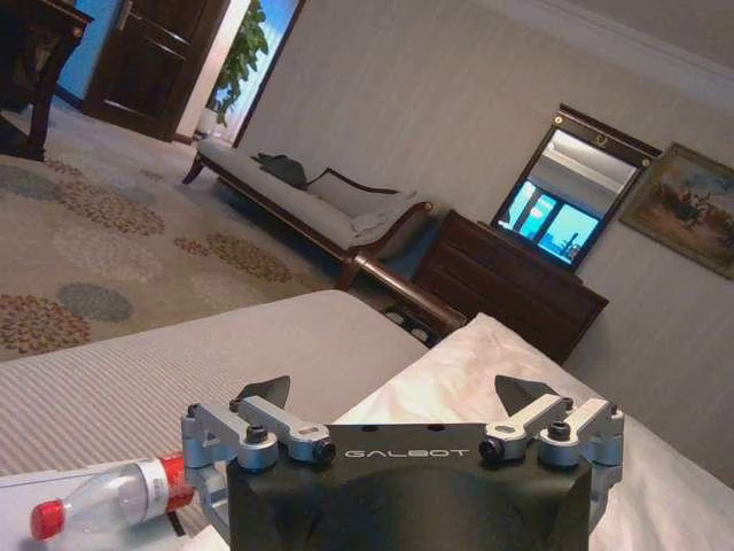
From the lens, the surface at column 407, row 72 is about 11.5ft away.
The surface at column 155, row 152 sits 12.3ft from the camera.
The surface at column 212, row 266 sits 7.8ft from the camera.
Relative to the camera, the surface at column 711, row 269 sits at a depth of 9.6ft.
